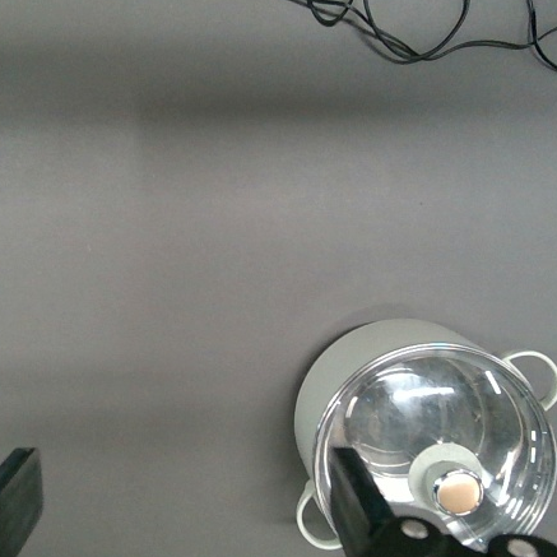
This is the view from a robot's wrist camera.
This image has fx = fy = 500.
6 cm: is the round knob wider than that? no
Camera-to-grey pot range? roughly 49.2 cm
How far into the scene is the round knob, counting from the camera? roughly 42.5 cm
